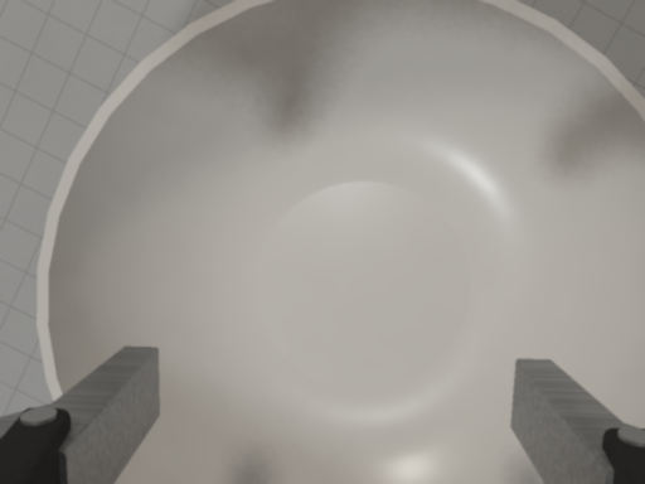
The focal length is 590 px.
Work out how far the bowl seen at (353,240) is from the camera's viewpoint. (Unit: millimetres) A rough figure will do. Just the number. 191
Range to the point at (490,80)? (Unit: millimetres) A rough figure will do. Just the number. 163
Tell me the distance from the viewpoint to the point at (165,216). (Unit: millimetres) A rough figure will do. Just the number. 179
